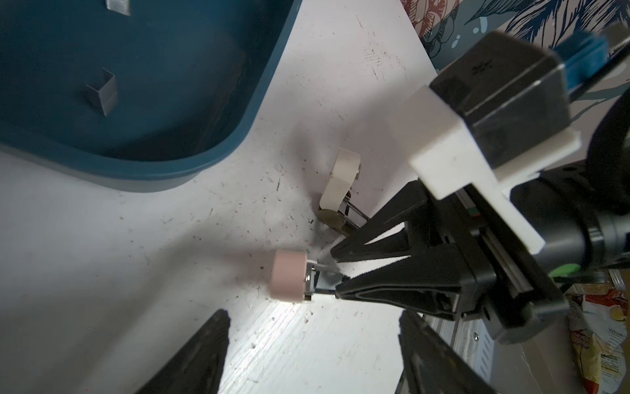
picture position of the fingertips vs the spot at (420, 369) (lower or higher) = Higher.
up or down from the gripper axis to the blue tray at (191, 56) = Up.
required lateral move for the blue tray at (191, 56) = Left.
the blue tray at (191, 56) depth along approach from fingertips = 0.133 m.
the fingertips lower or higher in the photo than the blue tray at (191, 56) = Lower.
